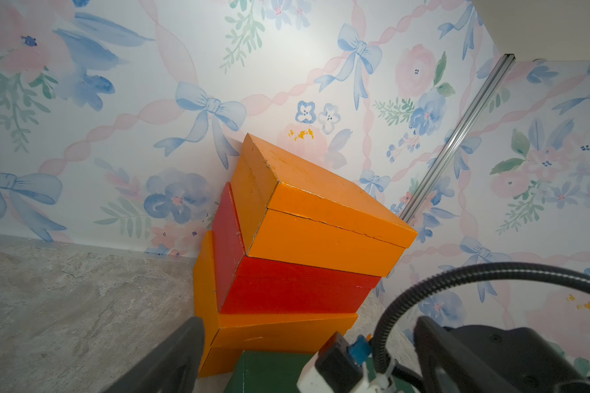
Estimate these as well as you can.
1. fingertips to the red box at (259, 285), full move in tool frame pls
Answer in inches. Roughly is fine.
Left: 3 in / down: 8 in / forward: 8 in
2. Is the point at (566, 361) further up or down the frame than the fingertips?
Down
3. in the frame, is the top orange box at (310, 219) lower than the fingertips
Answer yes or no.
No
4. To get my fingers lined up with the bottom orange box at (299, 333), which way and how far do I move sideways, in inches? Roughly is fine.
Left: 1 in
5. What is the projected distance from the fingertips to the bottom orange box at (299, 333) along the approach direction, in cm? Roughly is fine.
Approximately 22 cm
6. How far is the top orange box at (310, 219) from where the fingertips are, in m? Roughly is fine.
Approximately 0.23 m
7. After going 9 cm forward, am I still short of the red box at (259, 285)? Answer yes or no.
Yes
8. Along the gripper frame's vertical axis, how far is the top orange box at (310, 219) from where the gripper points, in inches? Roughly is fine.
Down: 3 in
